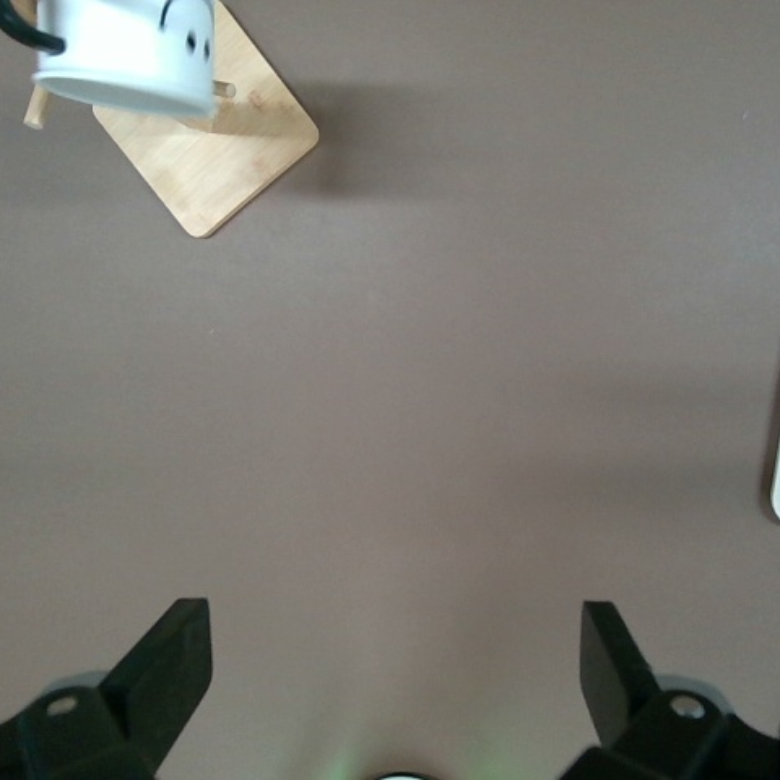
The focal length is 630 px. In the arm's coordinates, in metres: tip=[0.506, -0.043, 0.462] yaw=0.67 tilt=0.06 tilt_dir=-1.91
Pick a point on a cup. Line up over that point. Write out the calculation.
Cup: pixel (132, 56)
Where the gripper would land: (450, 402)
Gap right in the image ≈ -0.150 m
Gap up in the image ≈ 0.217 m
Image right, in the arm's axes = (cos(yaw), sin(yaw)) = (cos(0.67), sin(0.67)) = (0.784, 0.621)
Image up, in the arm's axes = (-sin(yaw), cos(yaw)) = (-0.621, 0.784)
Move = gap right × image right + gap up × image up = -0.150 × (0.784, 0.621) + 0.217 × (-0.621, 0.784) = (-0.252, 0.077) m
Target = tip + move = (0.506, -0.043) + (-0.252, 0.077) = (0.254, 0.034) m
Distance to move = √((-0.252)² + 0.077²) = 0.264 m
Already lined up (within 0.02 m)? 0.264 ≥ 0.02, so no
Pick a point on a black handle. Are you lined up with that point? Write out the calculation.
Black handle: pixel (43, 39)
Where the gripper would land: (450, 402)
Gap right in the image ≈ -0.186 m
Gap up in the image ≈ 0.220 m
Image right, in the arm's axes = (cos(yaw), sin(yaw)) = (cos(0.67), sin(0.67)) = (0.784, 0.621)
Image up, in the arm's axes = (-sin(yaw), cos(yaw)) = (-0.621, 0.784)
Move = gap right × image right + gap up × image up = -0.186 × (0.784, 0.621) + 0.220 × (-0.621, 0.784) = (-0.282, 0.057) m
Target = tip + move = (0.506, -0.043) + (-0.282, 0.057) = (0.224, 0.014) m
Distance to move = √((-0.282)² + 0.057²) = 0.288 m
Lined up (within 0.02 m)? 0.288 ≥ 0.02, so no
